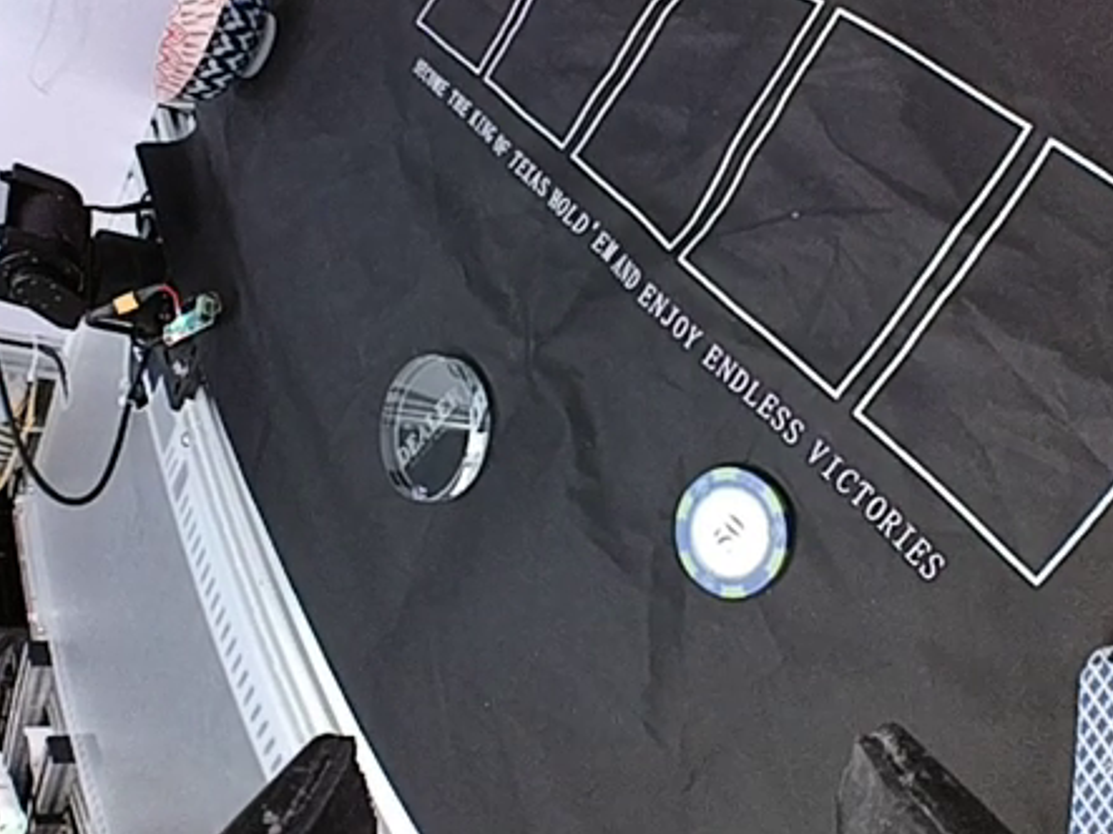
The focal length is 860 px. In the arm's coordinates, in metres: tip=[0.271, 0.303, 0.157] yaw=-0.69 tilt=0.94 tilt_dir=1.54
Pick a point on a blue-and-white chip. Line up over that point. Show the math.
Blue-and-white chip: pixel (732, 528)
Spot straight below the gripper: (962, 635)
Gap right in the image ≈ -0.069 m
Gap up in the image ≈ 0.034 m
Image right, in the arm's axes = (cos(yaw), sin(yaw)) = (cos(-0.69), sin(-0.69)) = (0.771, -0.637)
Image up, in the arm's axes = (-sin(yaw), cos(yaw)) = (0.637, 0.771)
Move = gap right * image right + gap up * image up = -0.069 * (0.771, -0.637) + 0.034 * (0.637, 0.771) = (-0.032, 0.070) m
Target = tip + move = (0.271, 0.303) + (-0.032, 0.070) = (0.239, 0.373) m
Distance to move = sqrt((-0.032)^2 + 0.070^2) = 0.077 m
Lined up already (within 0.02 m)? 0.077 >= 0.02, so no
